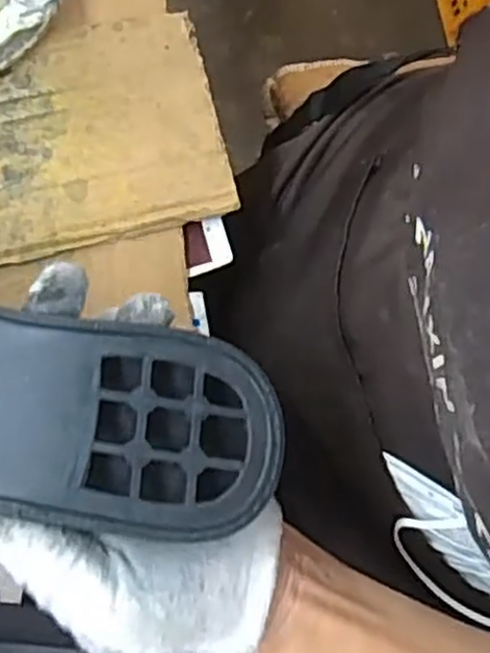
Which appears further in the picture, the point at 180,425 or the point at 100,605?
the point at 180,425

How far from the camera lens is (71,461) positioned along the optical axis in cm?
24.6

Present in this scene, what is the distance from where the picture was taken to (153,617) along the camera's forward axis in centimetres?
24.9

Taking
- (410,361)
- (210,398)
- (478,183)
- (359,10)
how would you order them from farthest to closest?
1. (359,10)
2. (410,361)
3. (210,398)
4. (478,183)

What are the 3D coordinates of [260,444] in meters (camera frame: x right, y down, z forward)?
(0.004, 0.037, 0.265)

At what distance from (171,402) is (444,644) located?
5.67 inches

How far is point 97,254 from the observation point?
15.31 inches

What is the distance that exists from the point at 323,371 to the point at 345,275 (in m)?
0.052

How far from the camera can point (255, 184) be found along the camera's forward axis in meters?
0.521

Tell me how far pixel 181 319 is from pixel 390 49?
105.1 centimetres

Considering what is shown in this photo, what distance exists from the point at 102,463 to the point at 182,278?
0.165m

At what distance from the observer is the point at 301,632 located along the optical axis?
0.957 feet

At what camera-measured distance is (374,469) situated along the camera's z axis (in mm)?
407

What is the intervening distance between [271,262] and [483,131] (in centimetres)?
21.4

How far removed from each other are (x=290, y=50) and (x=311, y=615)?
113.4 cm

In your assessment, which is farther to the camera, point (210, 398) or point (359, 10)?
point (359, 10)

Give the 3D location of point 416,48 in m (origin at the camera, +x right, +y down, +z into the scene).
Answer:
(0.301, -0.489, 1.270)

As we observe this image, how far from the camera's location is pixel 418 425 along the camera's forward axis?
37.7cm

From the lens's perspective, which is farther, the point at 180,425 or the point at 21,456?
the point at 180,425

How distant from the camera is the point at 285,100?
61.9 cm

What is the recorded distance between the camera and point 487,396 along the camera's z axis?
22.7 centimetres

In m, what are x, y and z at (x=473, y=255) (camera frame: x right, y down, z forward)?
(0.067, -0.023, 0.231)

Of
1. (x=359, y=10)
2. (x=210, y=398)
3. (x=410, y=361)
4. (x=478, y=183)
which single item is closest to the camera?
(x=478, y=183)
